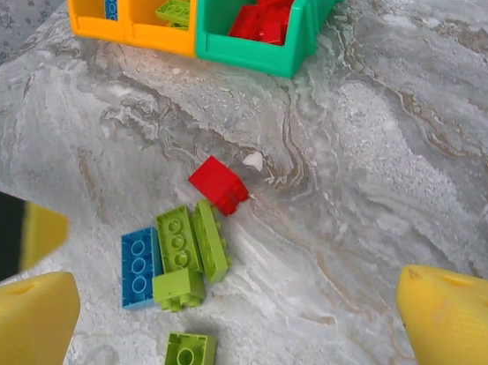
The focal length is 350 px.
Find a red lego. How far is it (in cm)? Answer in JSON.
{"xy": [217, 182], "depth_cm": 30.0}
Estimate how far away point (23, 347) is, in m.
0.071
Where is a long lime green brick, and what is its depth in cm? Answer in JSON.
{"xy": [207, 228], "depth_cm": 28.2}
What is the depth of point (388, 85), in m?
0.333
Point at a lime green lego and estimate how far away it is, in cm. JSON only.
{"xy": [180, 288], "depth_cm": 26.2}
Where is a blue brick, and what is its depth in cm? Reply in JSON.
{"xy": [140, 244], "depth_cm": 30.7}
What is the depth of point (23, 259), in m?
0.173
